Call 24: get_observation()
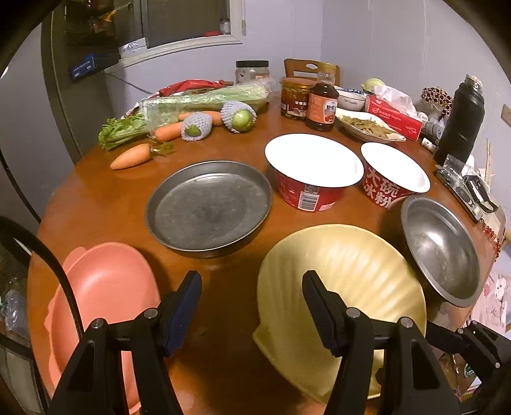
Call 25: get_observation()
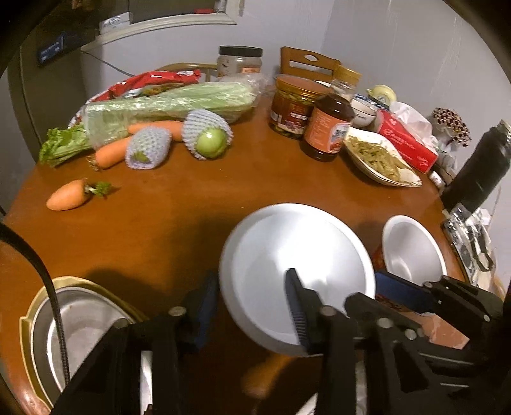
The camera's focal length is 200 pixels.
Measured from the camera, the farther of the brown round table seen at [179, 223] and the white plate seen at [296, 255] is the brown round table.
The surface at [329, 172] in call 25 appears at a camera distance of 27.1 cm.
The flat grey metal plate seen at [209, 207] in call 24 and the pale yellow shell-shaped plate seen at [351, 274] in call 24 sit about 16.1 cm from each other.
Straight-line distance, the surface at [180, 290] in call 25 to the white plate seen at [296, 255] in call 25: 10.3 cm.
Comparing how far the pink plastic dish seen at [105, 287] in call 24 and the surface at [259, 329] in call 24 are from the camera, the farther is the pink plastic dish seen at [105, 287] in call 24.
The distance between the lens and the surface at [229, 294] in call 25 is 10.7 cm.
